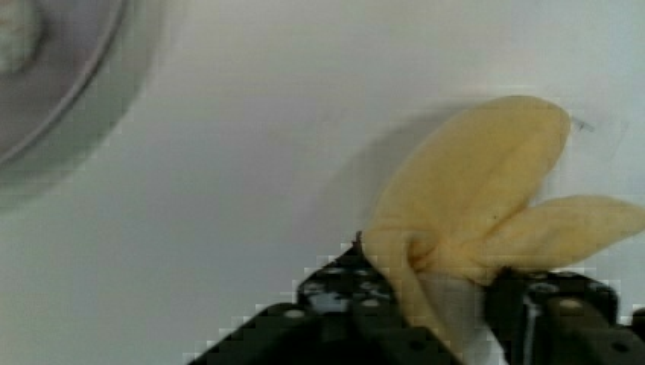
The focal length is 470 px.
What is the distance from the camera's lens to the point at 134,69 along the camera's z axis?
0.185m

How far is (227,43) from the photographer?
18.6 cm

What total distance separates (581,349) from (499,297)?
0.176 feet

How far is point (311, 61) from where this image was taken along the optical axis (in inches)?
7.26

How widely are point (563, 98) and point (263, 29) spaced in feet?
0.392

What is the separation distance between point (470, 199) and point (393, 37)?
74mm

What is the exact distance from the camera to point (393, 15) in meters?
0.185

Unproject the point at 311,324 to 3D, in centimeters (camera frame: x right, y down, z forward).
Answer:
(-0.4, 3.3, 10.5)

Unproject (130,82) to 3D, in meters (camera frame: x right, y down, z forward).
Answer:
(-0.078, -0.038, 0.185)

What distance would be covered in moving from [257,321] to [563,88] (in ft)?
0.483

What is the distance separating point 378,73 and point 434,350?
122 mm

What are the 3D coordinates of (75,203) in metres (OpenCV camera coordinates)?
(-0.098, 0.009, 0.182)

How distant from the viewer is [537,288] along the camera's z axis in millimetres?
126

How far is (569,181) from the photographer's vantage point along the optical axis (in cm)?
17.8

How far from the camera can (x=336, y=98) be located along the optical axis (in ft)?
0.602

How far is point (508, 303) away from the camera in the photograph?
0.450ft

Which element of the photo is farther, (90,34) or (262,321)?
(90,34)

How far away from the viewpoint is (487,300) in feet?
0.511

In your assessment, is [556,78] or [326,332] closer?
[326,332]

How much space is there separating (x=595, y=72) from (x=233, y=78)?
141mm

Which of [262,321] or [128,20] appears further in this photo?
[128,20]
